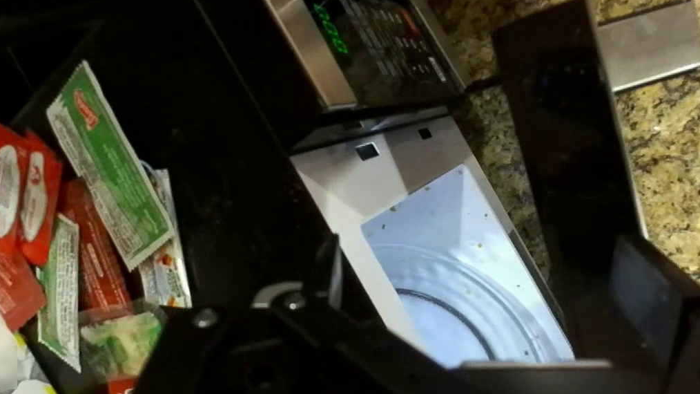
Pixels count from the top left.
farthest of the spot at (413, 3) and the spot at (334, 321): The spot at (413, 3).
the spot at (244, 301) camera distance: 248 mm.
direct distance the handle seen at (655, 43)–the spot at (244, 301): 361 mm.
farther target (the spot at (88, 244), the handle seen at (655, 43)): The handle seen at (655, 43).
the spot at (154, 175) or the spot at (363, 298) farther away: The spot at (154, 175).
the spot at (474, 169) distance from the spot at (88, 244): 286 mm.
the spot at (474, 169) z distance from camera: 421 mm.
